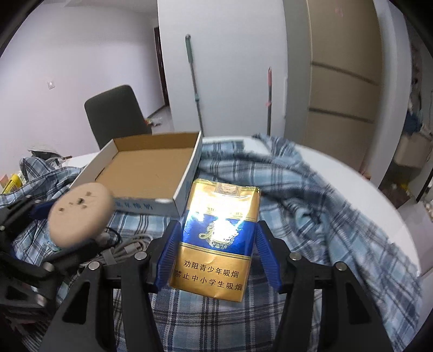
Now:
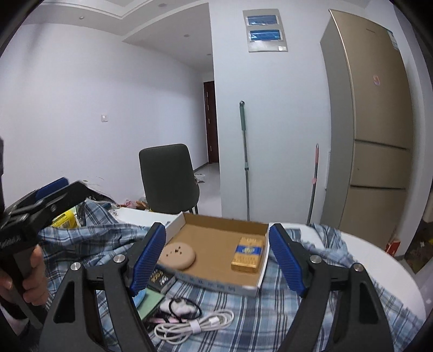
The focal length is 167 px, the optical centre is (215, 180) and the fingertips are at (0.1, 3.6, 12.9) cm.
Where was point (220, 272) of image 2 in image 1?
[143, 190]
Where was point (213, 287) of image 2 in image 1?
[132, 208]
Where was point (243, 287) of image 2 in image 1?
[157, 200]
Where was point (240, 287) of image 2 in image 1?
[154, 202]
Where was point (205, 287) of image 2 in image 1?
[127, 211]
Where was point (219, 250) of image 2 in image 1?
[148, 170]
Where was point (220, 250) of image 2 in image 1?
[150, 169]
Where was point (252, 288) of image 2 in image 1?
[168, 201]
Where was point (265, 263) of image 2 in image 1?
[191, 171]
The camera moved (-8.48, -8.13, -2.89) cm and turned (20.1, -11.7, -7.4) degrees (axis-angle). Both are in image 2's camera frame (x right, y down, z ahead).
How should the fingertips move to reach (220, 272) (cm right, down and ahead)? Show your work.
Match in image 1: (143, 190)
Lens distortion: too large to triangulate
Depth by eye ≈ 30.0 cm
Right of the camera ≈ 1.0 cm
Down from the camera ≈ 18.5 cm
From the fingertips = (right, down, depth) − fingertips = (1.0, 18.5, 30.0) − (0.1, 3.6, 12.9) = (0.9, 14.9, 17.1) cm
Between the fingers? no
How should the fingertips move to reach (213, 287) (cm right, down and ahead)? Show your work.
Match in image 1: (132, 208)
Lens distortion: too large to triangulate
Depth by eye ≈ 25.1 cm
Right of the camera ≈ -0.5 cm
Down from the camera ≈ 18.8 cm
From the fingertips = (right, down, depth) − fingertips = (-0.5, 18.8, 25.1) − (0.1, 3.6, 12.9) = (-0.6, 15.2, 12.2) cm
Between the fingers? no
